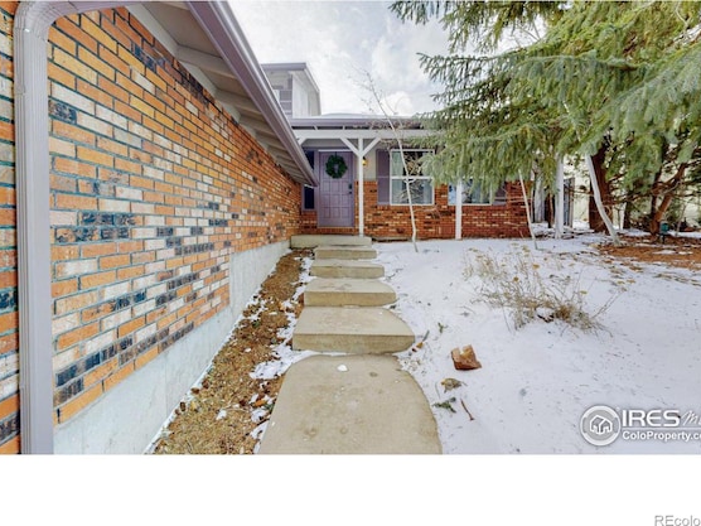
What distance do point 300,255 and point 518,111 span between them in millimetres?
4264

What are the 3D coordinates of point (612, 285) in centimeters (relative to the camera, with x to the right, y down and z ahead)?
(287, 25, 363)

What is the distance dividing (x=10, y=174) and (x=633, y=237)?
9.72m

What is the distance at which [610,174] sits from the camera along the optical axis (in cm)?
326

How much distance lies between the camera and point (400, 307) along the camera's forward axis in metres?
3.58

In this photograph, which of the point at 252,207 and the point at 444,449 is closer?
the point at 444,449

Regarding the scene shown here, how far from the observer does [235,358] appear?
2.76 meters

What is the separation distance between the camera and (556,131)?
12.7ft

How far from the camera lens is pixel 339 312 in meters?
3.38

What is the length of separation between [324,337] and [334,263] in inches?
92.7

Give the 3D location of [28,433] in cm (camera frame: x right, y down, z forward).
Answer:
(-118, 62, 106)

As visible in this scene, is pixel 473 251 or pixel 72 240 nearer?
pixel 72 240

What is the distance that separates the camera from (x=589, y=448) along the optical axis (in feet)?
5.67

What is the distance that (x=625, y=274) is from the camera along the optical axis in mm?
4148

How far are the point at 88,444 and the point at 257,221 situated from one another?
3368 millimetres

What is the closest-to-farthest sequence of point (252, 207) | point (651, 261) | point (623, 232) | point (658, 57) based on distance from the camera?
point (658, 57)
point (252, 207)
point (651, 261)
point (623, 232)

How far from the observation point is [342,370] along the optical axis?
250 centimetres

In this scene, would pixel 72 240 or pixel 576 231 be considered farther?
pixel 576 231

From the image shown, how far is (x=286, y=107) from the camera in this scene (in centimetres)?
991

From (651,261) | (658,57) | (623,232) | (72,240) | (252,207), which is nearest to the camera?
(72,240)

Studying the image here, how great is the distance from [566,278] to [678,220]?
884 cm

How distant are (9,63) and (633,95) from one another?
3365mm

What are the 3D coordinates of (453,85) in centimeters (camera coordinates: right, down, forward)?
(139, -245, 440)
